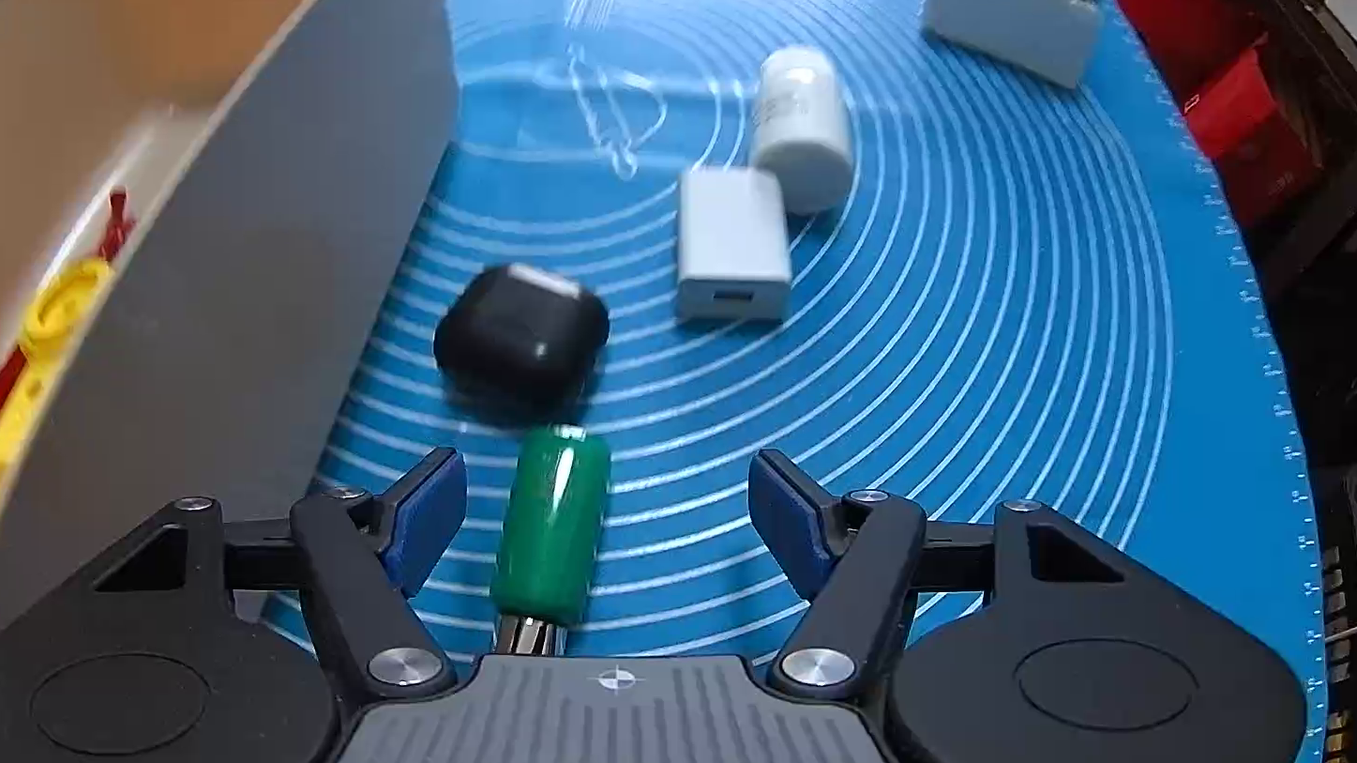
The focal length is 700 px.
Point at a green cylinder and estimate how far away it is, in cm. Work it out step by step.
Position in the image: (552, 526)
Edges: (504, 517), (600, 535)
Size in the image = √((600 − 504)² + (535 − 517)²) = 98 px
Real size ≈ 2.6 cm
Distance from the camera = focal length × real size ÷ size in the image = 700 × 2.6 ÷ 98 = 18.6 cm
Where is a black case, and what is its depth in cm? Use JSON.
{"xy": [524, 334], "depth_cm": 20.9}
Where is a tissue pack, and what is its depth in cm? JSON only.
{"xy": [1010, 6], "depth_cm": 29.0}
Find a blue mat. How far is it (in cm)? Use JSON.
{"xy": [996, 301], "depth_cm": 23.8}
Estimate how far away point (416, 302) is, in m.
0.244
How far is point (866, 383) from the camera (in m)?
0.221
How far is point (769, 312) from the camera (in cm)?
23.1
